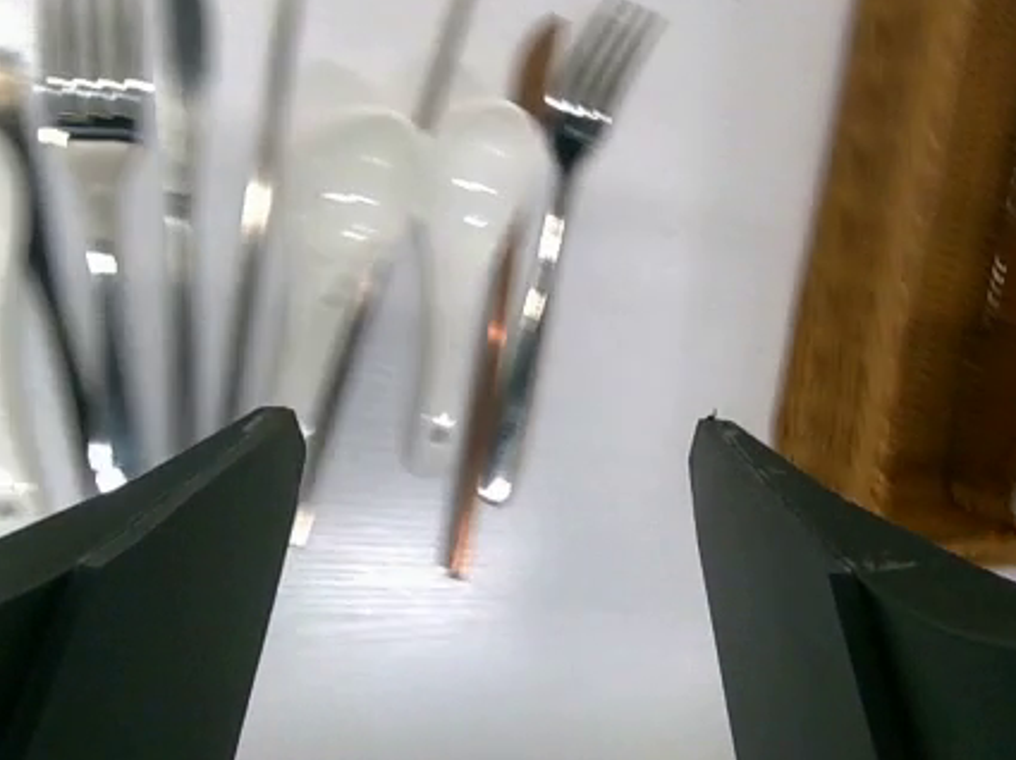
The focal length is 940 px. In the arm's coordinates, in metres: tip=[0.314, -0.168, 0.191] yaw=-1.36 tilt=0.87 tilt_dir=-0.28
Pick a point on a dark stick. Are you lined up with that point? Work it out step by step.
Dark stick: at (46, 295)
Spot straight below the gripper: (240, 311)
Offset right in the image ≈ -0.057 m
Offset up in the image ≈ 0.007 m
Image right, in the arm's axes = (cos(yaw), sin(yaw)) = (cos(-1.36), sin(-1.36)) = (0.209, -0.978)
Image up, in the arm's axes = (-sin(yaw), cos(yaw)) = (0.978, 0.209)
Move = offset right · image right + offset up · image up = -0.057 · (0.209, -0.978) + 0.007 · (0.978, 0.209) = (-0.005, 0.057) m
New position = tip + move = (0.314, -0.168) + (-0.005, 0.057) = (0.309, -0.111) m
Length of the move = √((-0.005)² + 0.057²) = 0.057 m
Lined up (within 0.02 m)? 0.057 ≥ 0.02, so no
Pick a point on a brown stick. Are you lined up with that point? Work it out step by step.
Brown stick: at (476, 431)
Spot straight below the gripper: (240, 311)
Offset right in the image ≈ 0.083 m
Offset up in the image ≈ -0.050 m
Image right, in the arm's axes = (cos(yaw), sin(yaw)) = (cos(-1.36), sin(-1.36)) = (0.209, -0.978)
Image up, in the arm's axes = (-sin(yaw), cos(yaw)) = (0.978, 0.209)
Move = offset right · image right + offset up · image up = 0.083 · (0.209, -0.978) + (-0.050) · (0.978, 0.209) = (-0.032, -0.092) m
New position = tip + move = (0.314, -0.168) + (-0.032, -0.092) = (0.282, -0.260) m
Length of the move = √((-0.032)² + (-0.092)²) = 0.097 m
Lined up (within 0.02 m)? 0.097 ≥ 0.02, so no
